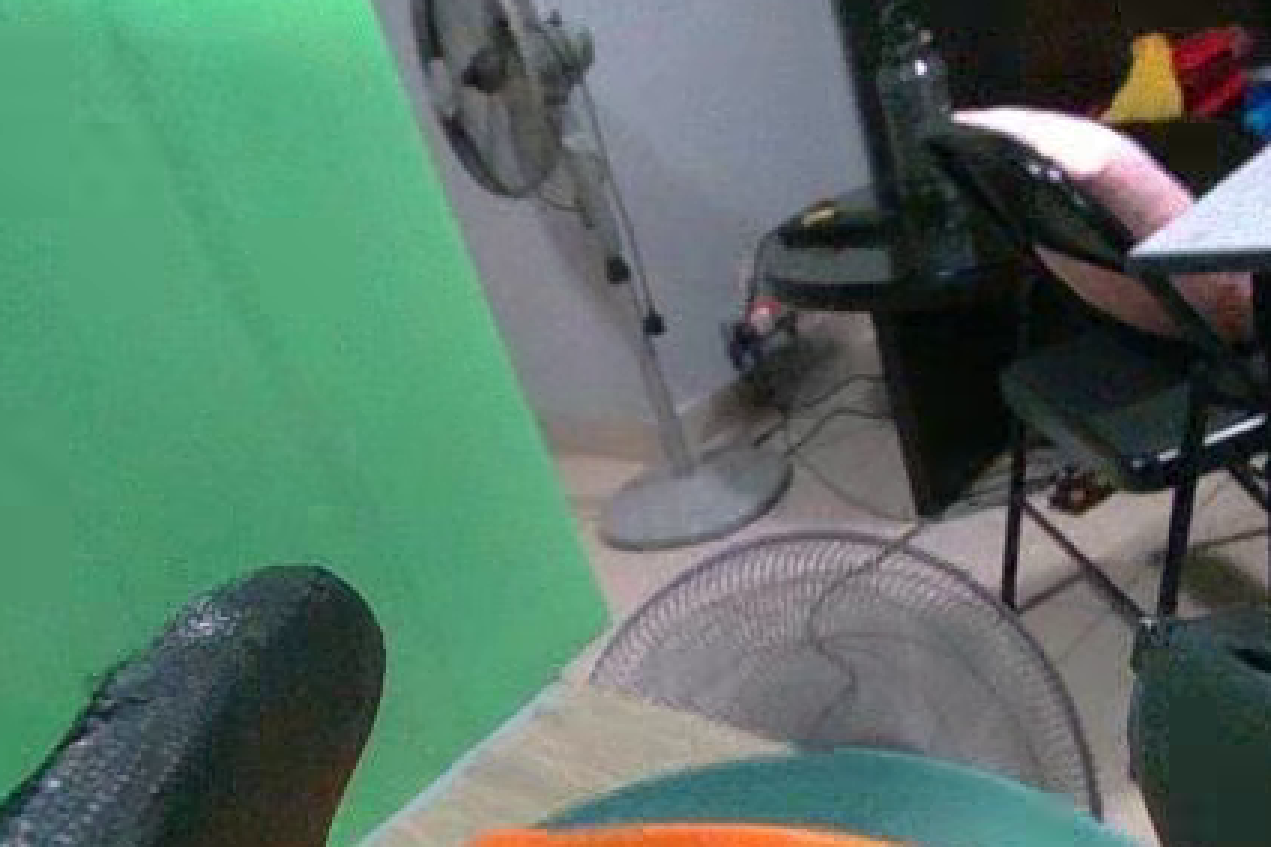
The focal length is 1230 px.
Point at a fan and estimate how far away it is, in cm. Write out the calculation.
Location: (817, 641)
Edge pixels: (654, 597), (1065, 691)
Span in pixels = √((1065 − 654)² + (691 − 597)²) = 422 px
True span ≈ 32.9 cm
Distance = focal length × true span / span in pixels = 1230 × 32.9 / 422 = 95.9 cm
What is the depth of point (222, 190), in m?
0.362
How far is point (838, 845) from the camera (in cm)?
24.9
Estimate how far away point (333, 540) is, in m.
0.400
